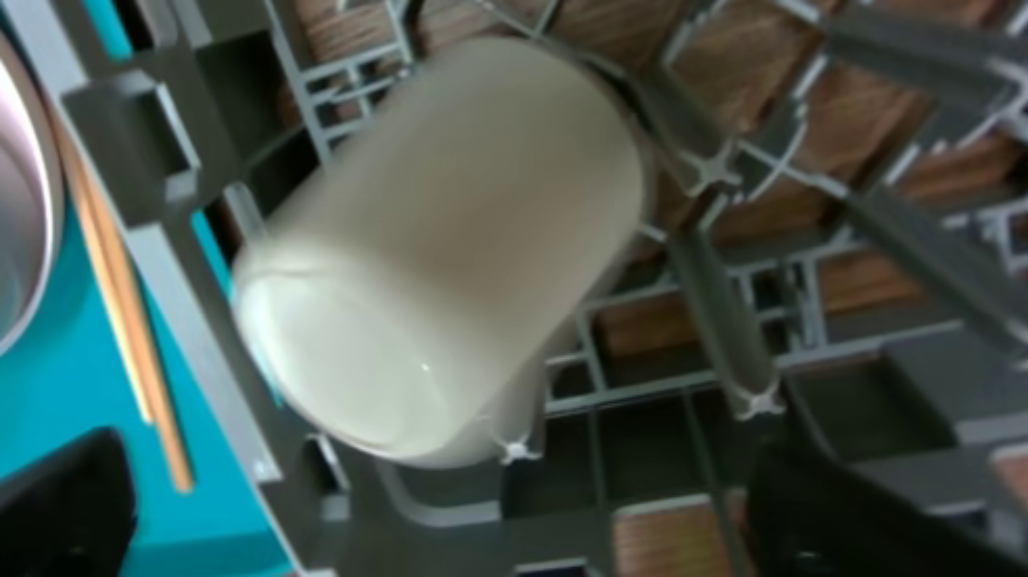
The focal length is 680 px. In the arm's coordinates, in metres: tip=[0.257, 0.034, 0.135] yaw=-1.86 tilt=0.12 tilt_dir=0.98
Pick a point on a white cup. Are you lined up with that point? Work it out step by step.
White cup: at (423, 270)
Where the gripper would land: (451, 371)
Gap right in the picture: about -0.005 m
Gap up in the picture: about 0.016 m
Picture right, in the arm's axes = (cos(yaw), sin(yaw)) = (cos(-1.86), sin(-1.86)) = (-0.285, -0.958)
Picture up, in the arm's axes = (-sin(yaw), cos(yaw)) = (0.958, -0.285)
Move = gap right * picture right + gap up * picture up = -0.005 * (-0.285, -0.958) + 0.016 * (0.958, -0.285) = (0.017, 0.000) m
Goal = tip + move = (0.257, 0.034) + (0.017, 0.000) = (0.274, 0.034) m
Distance to move = sqrt(0.017^2 + 0.000^2) = 0.017 m
Lined up (within 0.02 m)? 0.017 < 0.02, so yes
